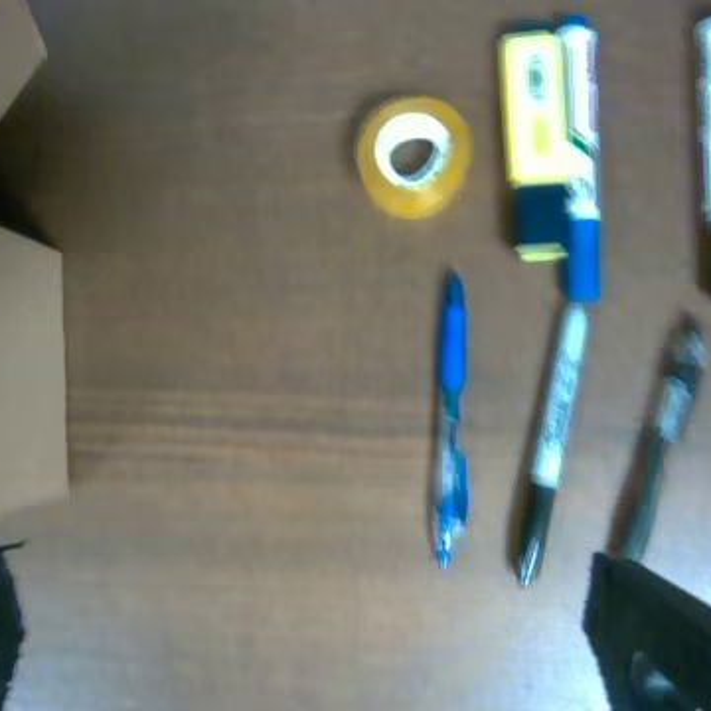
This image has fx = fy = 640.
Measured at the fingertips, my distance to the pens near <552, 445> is 24.1 cm.
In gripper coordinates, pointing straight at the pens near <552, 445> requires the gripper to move down.
